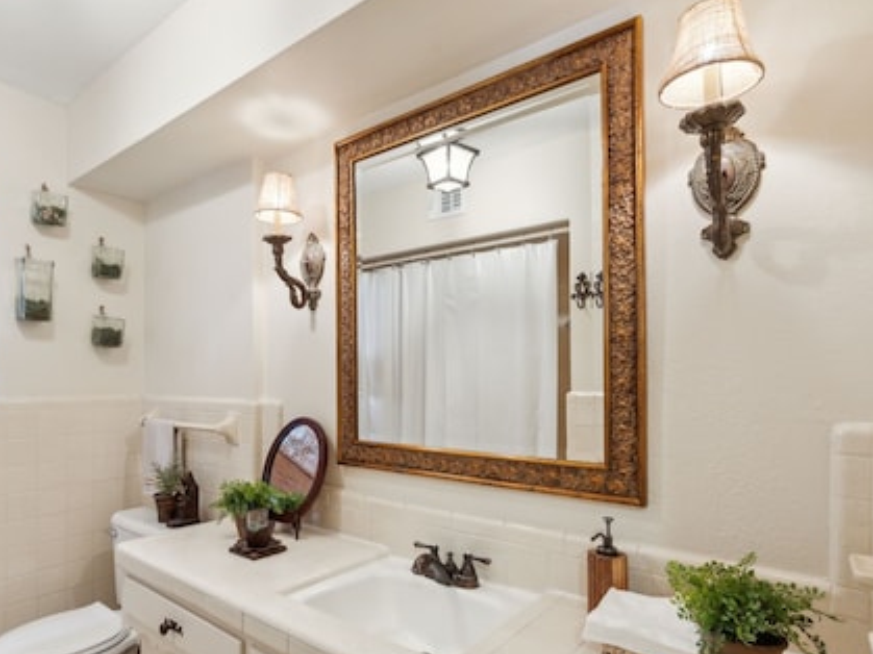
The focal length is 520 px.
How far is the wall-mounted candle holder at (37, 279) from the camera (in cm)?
213.7
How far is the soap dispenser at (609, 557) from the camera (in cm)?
113.0
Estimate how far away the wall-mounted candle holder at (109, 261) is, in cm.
236.8
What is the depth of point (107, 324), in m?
2.371
